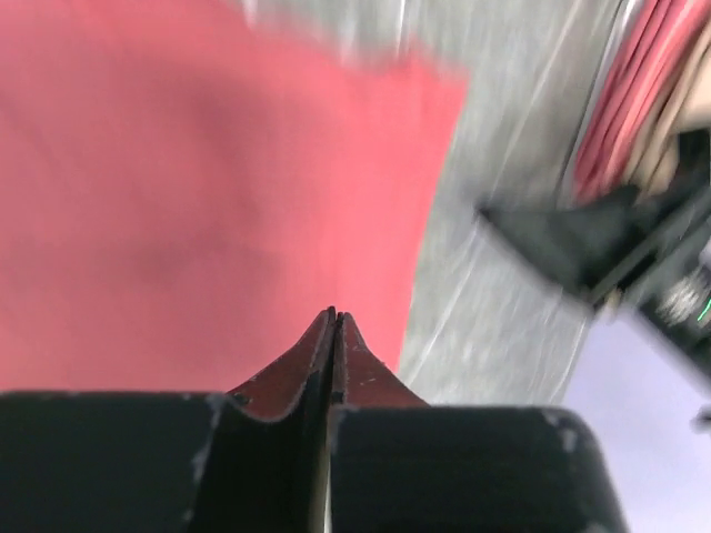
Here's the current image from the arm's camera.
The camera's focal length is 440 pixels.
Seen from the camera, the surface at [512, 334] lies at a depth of 0.502 meters.
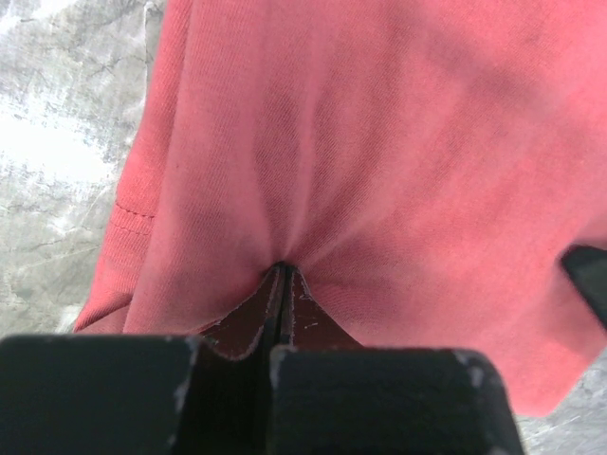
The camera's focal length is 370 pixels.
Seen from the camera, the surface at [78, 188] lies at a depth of 0.121 meters.
